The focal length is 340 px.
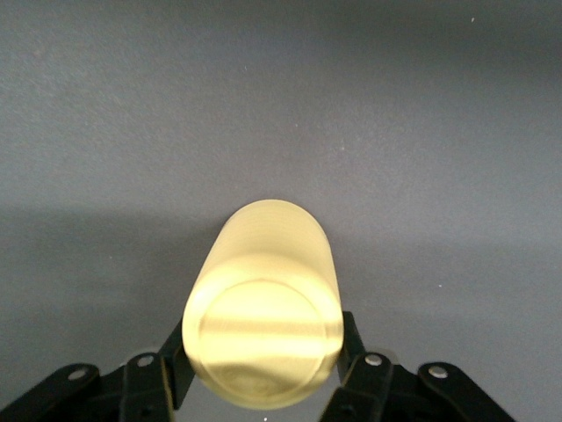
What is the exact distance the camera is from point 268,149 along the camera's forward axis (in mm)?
194

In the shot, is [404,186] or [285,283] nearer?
[285,283]

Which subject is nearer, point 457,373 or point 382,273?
point 457,373

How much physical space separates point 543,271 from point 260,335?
208 mm

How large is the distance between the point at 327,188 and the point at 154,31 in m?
0.13

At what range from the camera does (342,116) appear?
19.7 cm

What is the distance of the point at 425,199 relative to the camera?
20.8 centimetres

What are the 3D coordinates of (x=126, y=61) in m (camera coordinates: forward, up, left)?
(0.181, 0.081, 0.085)

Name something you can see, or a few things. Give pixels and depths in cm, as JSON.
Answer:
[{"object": "upside-down yellow cup", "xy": [263, 316], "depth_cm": 11.6}]

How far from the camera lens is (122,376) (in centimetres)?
11.1

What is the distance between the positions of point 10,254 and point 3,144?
5.9 centimetres

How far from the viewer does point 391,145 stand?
0.20 m

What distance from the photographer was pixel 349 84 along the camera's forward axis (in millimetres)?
196

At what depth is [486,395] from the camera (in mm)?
94

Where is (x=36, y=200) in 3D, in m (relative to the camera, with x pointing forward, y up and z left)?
(0.183, 0.006, 0.134)

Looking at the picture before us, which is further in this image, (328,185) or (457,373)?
(328,185)

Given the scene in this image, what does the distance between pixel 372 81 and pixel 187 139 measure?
4.40 inches

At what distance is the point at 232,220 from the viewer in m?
0.18
